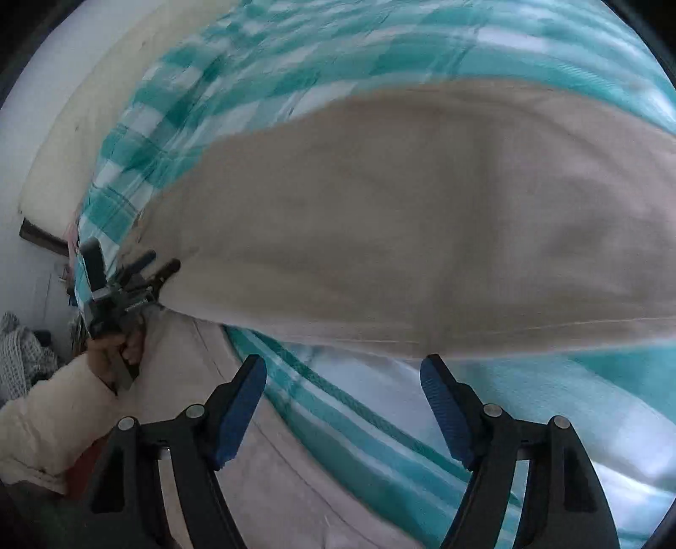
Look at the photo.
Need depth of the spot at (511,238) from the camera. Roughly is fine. approximately 0.11 meters
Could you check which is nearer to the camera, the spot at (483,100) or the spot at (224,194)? the spot at (483,100)
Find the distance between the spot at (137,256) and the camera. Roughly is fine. approximately 0.31 meters
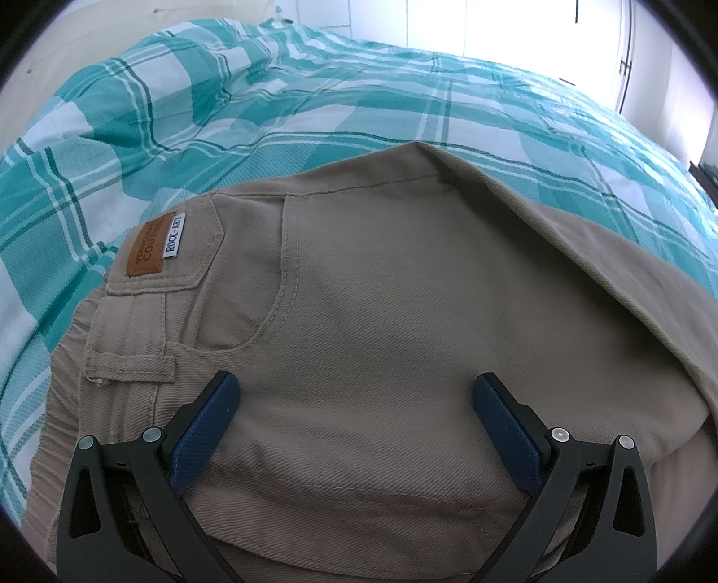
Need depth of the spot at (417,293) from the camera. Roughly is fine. approximately 0.12 meters
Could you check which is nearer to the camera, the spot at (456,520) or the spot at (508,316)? the spot at (456,520)
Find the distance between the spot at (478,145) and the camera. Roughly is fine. approximately 0.19 meters
